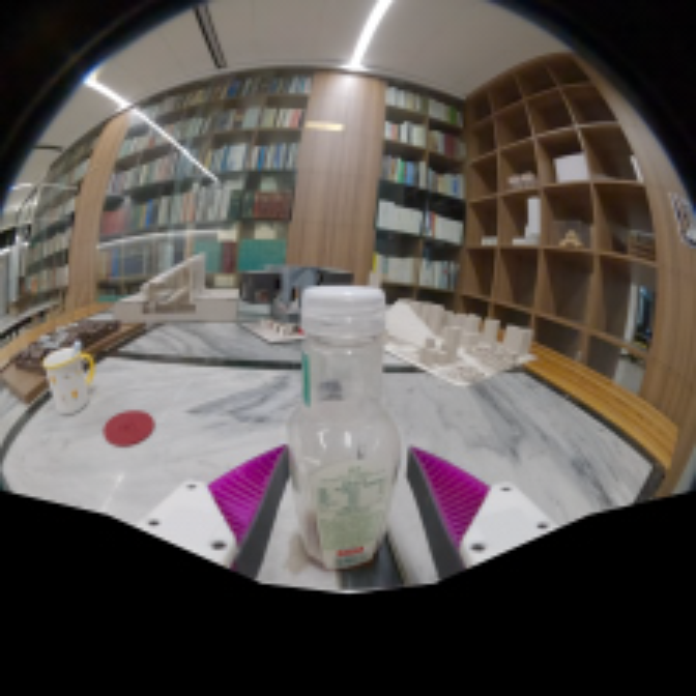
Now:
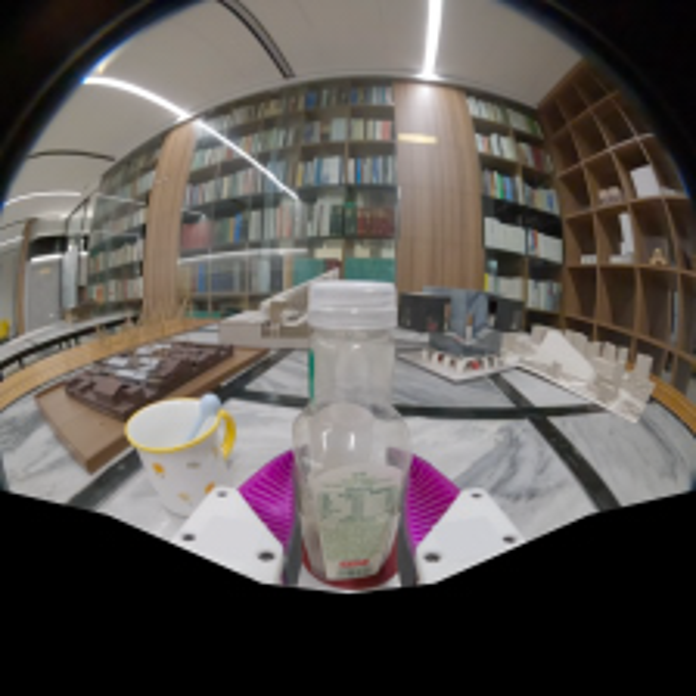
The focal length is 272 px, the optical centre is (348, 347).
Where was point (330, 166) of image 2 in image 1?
[237, 152]
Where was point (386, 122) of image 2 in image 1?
[297, 110]
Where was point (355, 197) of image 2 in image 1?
[258, 182]
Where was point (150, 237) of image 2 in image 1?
[77, 225]
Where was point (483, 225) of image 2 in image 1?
[377, 207]
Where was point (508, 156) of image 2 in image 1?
[415, 144]
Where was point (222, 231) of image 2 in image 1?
[135, 217]
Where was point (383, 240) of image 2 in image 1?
[276, 222]
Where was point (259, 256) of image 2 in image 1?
[165, 240]
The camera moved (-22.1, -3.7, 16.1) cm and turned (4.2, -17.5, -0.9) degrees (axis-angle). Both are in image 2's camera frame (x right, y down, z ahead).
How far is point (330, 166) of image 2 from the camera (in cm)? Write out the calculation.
Match in image 1: (237, 152)
Lens distortion: too large to triangulate
Depth by eye: about 202.9 cm
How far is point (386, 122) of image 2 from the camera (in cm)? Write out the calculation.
Match in image 1: (297, 110)
Lens distortion: too large to triangulate
Depth by eye: about 183.9 cm
